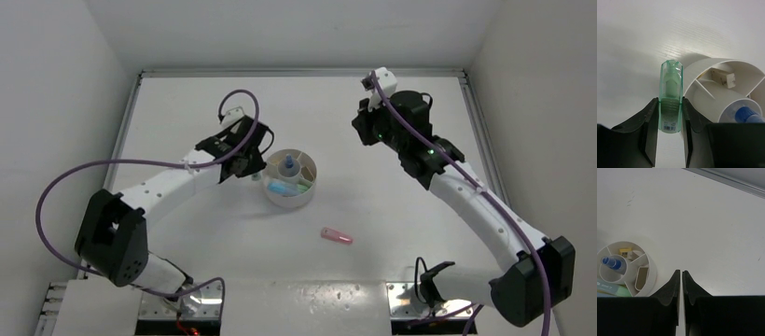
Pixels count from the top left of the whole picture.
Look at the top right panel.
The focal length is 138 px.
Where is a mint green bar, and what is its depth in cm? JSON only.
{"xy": [670, 80], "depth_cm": 13.0}
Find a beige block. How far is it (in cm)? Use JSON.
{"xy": [723, 77], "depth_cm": 20.1}
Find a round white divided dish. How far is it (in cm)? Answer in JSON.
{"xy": [697, 67], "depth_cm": 19.5}
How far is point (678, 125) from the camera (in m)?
0.150
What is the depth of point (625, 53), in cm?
23.2
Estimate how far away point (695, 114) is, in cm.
9.6
